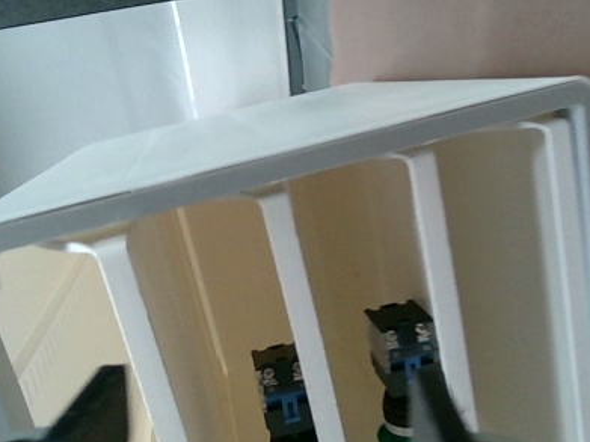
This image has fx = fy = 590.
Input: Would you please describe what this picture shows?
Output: The picture shows a tilted, light-coloured container divided into compartments, two of which hold dark components with blue parts.
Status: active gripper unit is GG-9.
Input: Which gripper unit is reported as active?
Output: GG-9.
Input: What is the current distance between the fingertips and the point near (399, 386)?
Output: about 163 mm
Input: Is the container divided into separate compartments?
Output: Yes, it is divided into separate compartments.
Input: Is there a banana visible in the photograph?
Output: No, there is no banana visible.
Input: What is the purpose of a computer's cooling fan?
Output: It moves air to carry heat away from the computer's components.
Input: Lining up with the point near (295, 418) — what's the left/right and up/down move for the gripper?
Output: 5 mm to the right, 71 mm down
